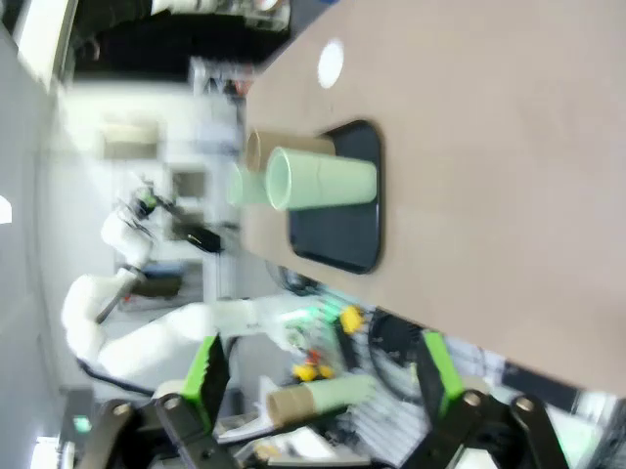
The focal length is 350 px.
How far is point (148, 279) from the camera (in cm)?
380.0
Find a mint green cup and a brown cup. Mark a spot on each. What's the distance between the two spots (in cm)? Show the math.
Mint green cup: at (303, 180), depth ≈ 47.5 cm
Brown cup: at (261, 142), depth ≈ 57.3 cm
Gap across the image ≈ 11.3 cm
Depth gap = 57.3 − 47.5 = 9.8 cm
Total distance = √(gap across the image² + depth gap²) = √(11.3² + 9.8²) = 15.0 cm
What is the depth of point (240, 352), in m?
4.363
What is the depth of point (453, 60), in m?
0.393
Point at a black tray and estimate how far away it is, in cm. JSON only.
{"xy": [337, 236], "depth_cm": 67.1}
